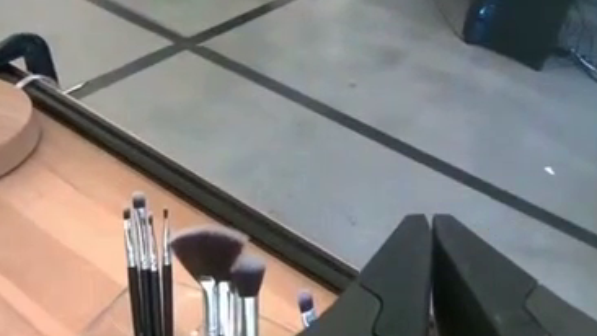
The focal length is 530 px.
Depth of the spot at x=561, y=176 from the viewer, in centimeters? about 195.1 cm
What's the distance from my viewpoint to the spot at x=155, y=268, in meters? about 0.366 m
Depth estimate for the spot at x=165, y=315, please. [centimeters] about 36.8 cm
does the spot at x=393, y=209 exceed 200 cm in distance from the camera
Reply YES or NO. NO
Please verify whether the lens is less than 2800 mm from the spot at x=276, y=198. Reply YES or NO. YES
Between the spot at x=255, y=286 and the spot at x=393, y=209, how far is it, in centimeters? about 143.0 cm
